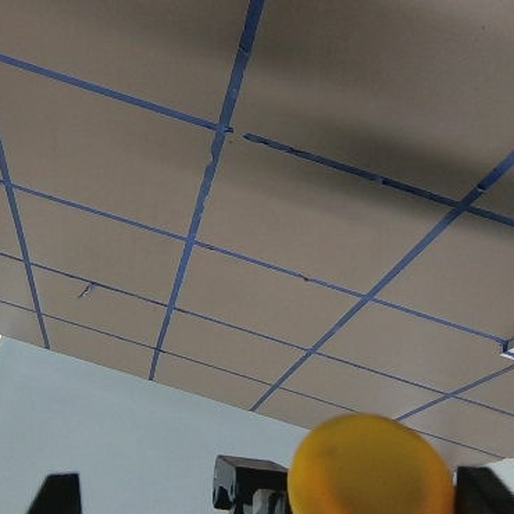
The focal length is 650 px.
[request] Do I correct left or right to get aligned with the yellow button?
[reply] Right.
